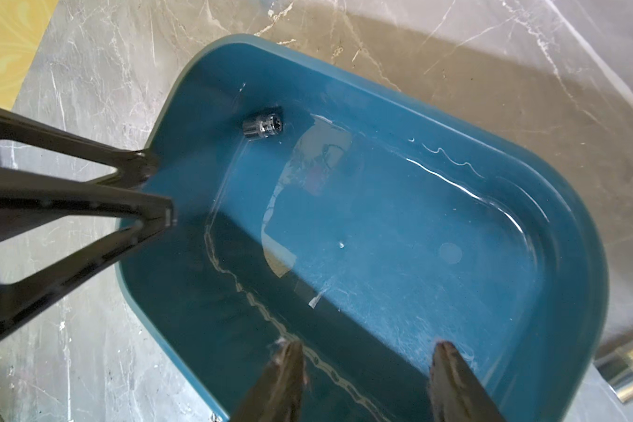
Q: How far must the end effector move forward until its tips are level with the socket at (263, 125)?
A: 15.8 cm
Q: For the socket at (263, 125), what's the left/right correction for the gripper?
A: 7.0 cm to the left
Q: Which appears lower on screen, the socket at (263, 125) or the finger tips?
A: the finger tips
